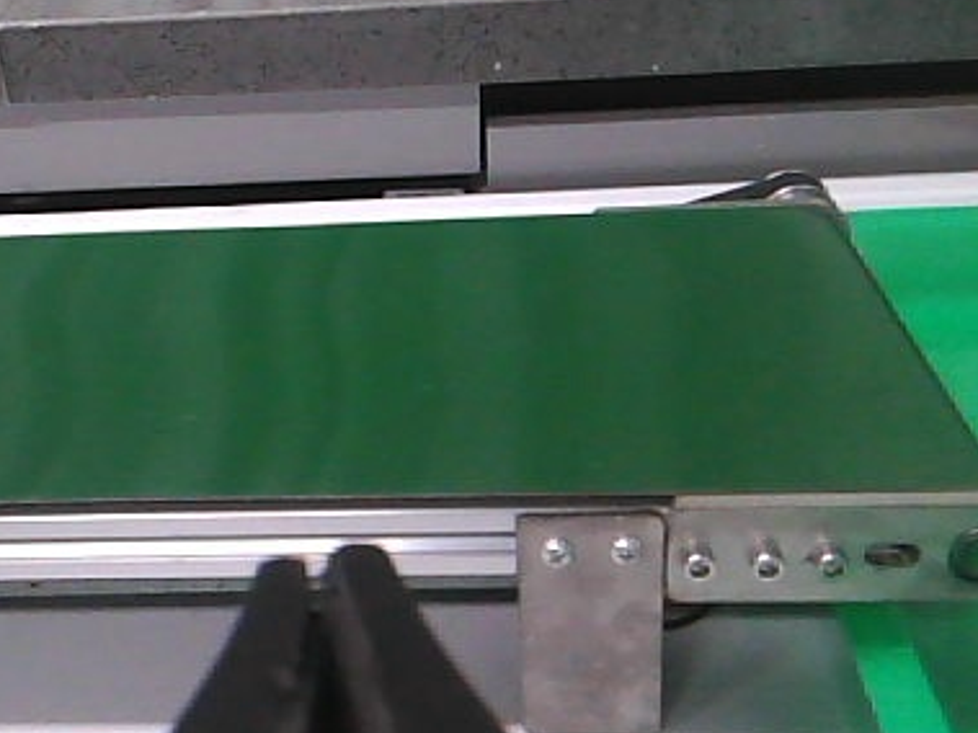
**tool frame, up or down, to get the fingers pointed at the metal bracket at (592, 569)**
It's down in the gripper's frame.

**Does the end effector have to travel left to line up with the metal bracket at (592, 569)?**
nope

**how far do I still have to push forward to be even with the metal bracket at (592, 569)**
Still 0.161 metres.

